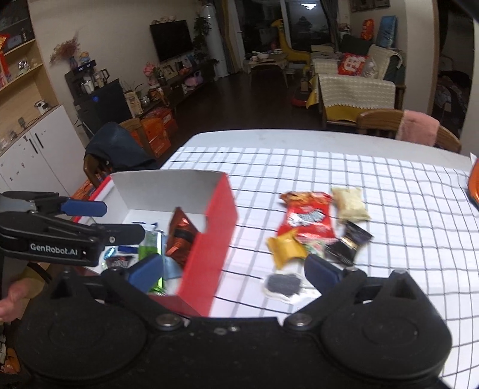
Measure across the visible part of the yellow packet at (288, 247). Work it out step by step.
Actual size ≈ 5.1 cm
Edge pixels: (272, 254), (301, 243)
Apparent size = √((301 − 272)² + (254 − 243)²) = 31 px
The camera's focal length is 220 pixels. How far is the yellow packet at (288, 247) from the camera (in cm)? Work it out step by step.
Distance from the camera = focal length × actual size / apparent size = 220 × 5.1 / 31 = 36.2 cm
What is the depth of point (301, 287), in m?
0.308
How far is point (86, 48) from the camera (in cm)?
163.1
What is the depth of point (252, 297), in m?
0.315
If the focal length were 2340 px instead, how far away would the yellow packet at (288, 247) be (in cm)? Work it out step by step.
Distance from the camera = focal length × actual size / apparent size = 2340 × 5.1 / 31 = 385.0 cm
